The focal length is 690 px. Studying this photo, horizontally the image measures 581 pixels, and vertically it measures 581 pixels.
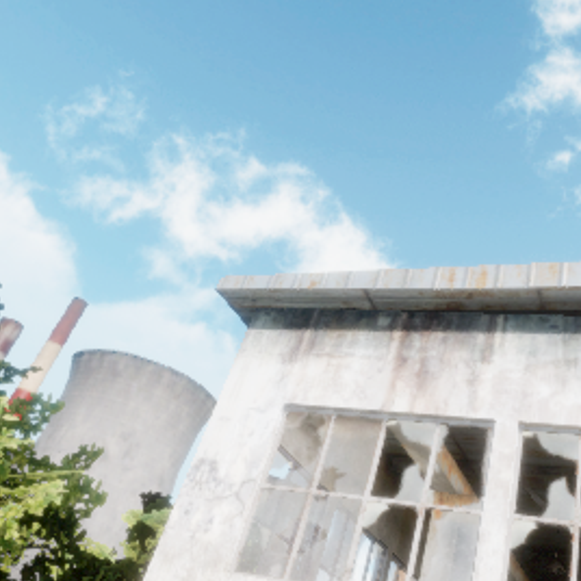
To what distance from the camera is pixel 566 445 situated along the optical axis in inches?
614

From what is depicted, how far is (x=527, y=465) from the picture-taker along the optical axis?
17157 mm

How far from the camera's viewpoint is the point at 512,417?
10.5 m

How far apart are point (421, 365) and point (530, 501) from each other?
32.9ft

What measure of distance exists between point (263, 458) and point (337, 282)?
3137 mm

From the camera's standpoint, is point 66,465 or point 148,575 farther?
point 66,465

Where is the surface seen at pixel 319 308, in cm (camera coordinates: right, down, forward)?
(67, 32, 1337)

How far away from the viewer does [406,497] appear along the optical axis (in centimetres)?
2040

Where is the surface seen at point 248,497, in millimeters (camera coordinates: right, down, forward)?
(-491, 3179, 11809)

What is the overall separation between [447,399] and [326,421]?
531 centimetres

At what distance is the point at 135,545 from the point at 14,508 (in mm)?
5586

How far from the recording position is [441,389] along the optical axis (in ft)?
37.1

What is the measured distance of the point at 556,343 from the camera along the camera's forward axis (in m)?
10.8

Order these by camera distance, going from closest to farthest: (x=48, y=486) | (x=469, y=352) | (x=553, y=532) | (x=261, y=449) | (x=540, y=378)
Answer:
(x=540, y=378) → (x=469, y=352) → (x=261, y=449) → (x=48, y=486) → (x=553, y=532)

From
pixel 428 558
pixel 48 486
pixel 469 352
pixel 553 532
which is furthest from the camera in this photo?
pixel 553 532

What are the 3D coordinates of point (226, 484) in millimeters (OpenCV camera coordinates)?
(-845, 3040, 12127)

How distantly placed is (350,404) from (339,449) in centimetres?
506

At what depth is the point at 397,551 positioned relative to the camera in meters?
19.9

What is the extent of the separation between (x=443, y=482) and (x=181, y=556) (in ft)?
17.4

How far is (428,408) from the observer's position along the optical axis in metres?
11.2

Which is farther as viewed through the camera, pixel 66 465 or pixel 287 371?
pixel 66 465

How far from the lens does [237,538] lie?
11.6 m

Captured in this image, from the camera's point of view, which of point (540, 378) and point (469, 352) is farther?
point (469, 352)
